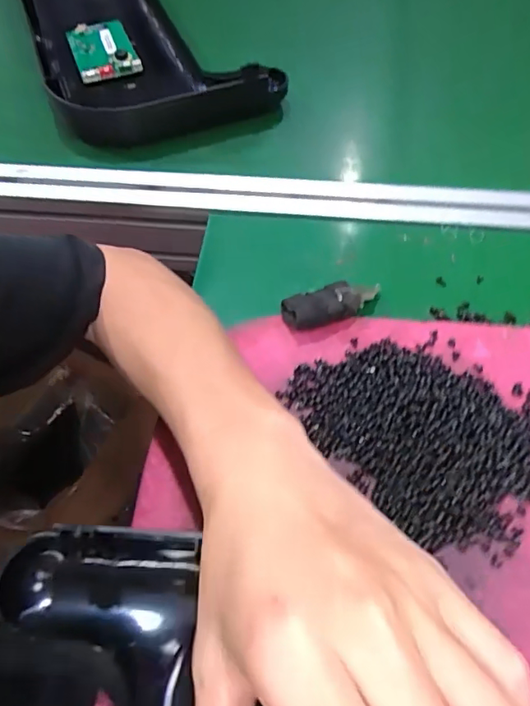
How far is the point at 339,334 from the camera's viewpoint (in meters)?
0.354

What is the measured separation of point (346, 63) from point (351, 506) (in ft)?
3.555

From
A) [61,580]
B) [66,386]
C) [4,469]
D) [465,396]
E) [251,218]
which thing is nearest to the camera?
[61,580]

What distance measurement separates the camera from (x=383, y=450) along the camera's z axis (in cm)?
30.4

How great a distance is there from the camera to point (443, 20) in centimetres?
96.0

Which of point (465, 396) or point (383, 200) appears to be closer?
point (465, 396)

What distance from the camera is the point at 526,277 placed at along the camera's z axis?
37.3cm

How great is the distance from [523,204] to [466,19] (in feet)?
2.371

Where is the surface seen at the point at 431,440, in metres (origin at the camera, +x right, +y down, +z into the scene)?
(0.091, 0.047, 0.301)

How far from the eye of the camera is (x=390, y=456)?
0.992ft

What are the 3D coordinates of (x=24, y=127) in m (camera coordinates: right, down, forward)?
(-0.469, -0.439, 1.024)

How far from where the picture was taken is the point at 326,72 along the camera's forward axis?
3.659 ft

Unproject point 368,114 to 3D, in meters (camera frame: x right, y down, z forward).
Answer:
(0.231, -0.534, 1.193)

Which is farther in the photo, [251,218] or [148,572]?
[251,218]

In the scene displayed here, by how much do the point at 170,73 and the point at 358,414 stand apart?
42.0 cm

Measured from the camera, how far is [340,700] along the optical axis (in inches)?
5.44

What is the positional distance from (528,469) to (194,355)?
192 millimetres

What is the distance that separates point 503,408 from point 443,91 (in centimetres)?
102.1

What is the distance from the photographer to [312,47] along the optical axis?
1.037 metres

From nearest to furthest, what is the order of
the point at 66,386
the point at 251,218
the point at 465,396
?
the point at 465,396, the point at 251,218, the point at 66,386

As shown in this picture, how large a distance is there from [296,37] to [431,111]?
37.8 centimetres

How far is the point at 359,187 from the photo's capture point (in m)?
0.436

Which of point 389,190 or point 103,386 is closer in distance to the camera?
point 389,190
